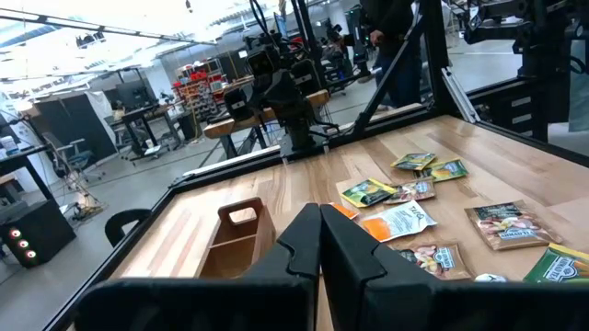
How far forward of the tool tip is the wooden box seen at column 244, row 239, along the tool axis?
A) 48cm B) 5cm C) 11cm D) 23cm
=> D
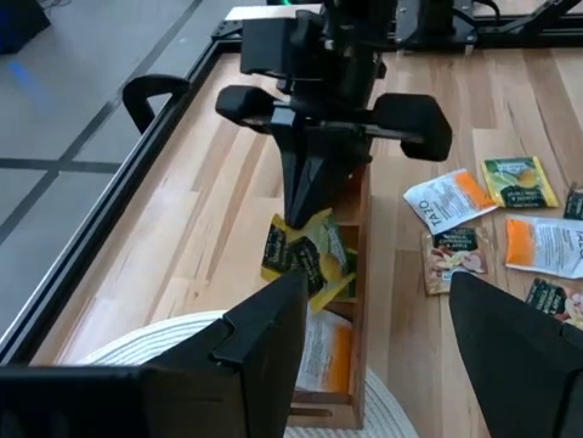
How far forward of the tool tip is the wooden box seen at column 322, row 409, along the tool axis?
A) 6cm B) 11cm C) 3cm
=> B
